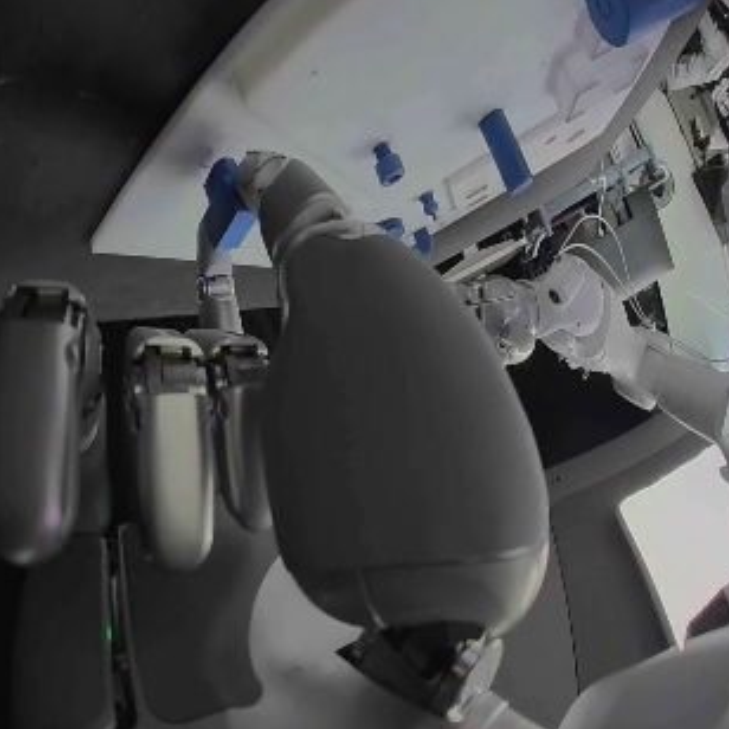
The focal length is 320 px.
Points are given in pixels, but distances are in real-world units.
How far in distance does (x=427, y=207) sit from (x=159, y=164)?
8.91 inches

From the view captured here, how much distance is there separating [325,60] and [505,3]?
70 millimetres

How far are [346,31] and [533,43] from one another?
9.9 centimetres

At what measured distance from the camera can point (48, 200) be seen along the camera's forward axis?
0.253 ft

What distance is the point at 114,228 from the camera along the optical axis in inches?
4.45

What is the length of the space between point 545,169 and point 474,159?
24.9 cm

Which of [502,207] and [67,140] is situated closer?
[67,140]

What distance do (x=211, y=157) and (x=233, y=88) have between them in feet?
0.107

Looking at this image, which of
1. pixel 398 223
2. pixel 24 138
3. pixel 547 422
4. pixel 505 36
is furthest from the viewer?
pixel 547 422

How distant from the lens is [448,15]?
76mm

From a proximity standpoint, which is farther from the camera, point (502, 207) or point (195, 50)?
point (502, 207)

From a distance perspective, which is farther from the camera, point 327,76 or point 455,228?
point 455,228

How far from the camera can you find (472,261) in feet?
6.024

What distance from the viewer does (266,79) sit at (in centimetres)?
7.2

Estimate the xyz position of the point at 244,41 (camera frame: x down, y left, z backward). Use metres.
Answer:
(-0.078, 0.032, -0.069)

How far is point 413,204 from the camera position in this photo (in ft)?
0.922

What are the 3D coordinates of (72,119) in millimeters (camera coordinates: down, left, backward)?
(-62, 93, -59)

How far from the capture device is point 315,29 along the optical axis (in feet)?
0.213

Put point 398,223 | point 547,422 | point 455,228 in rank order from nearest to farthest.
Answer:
point 398,223 → point 455,228 → point 547,422

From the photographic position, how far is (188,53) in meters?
0.067

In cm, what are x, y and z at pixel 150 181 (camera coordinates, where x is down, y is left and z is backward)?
(-6.0, 8.6, -10.0)

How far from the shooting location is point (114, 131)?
0.244ft

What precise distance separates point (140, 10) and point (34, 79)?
3.7cm
